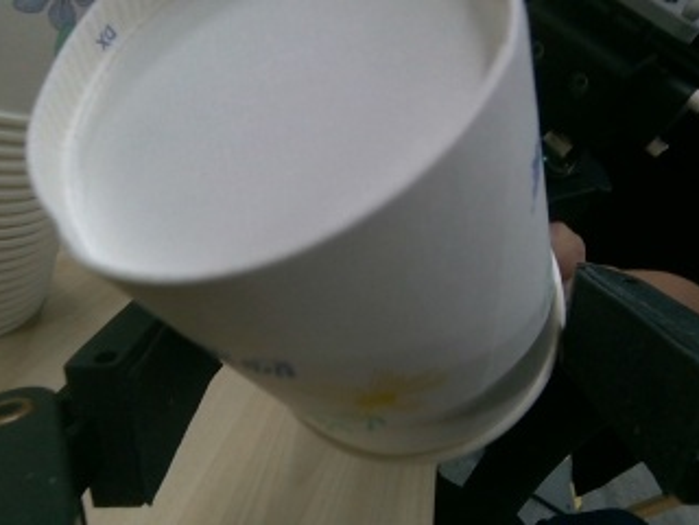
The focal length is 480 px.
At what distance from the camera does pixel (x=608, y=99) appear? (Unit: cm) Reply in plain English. Close to 15.1 cm.
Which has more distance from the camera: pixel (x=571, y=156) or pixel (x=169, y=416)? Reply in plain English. My answer is pixel (x=571, y=156).
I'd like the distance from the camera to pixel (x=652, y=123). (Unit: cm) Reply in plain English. Close to 15.6 cm.
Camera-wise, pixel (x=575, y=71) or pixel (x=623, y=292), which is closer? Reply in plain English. Pixel (x=623, y=292) is in front.
